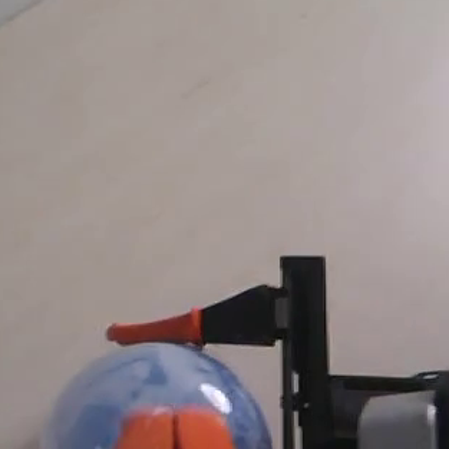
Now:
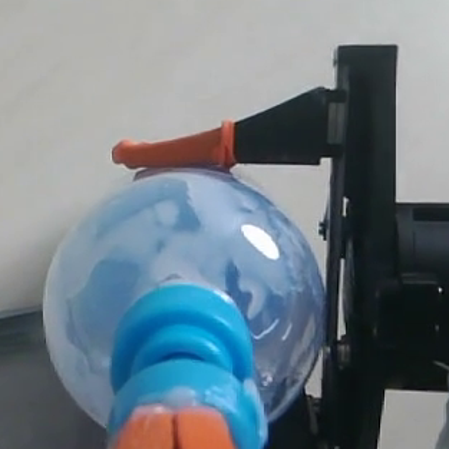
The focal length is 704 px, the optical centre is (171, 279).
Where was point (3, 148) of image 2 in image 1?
[13, 349]
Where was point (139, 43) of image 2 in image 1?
[129, 257]
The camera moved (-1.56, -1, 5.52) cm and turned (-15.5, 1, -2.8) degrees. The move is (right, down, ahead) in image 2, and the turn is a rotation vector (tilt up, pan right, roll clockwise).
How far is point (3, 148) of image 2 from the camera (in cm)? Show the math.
Match in image 1: (13, 349)
Lens distortion: small
Without the rotation = (13, 349) rotated by (15.5, -1, 2.8) degrees = (0, 149)
Disparity in x = 0 - 3 = -3 px, too small to triangulate
Estimated depth ≈ 38.7 cm
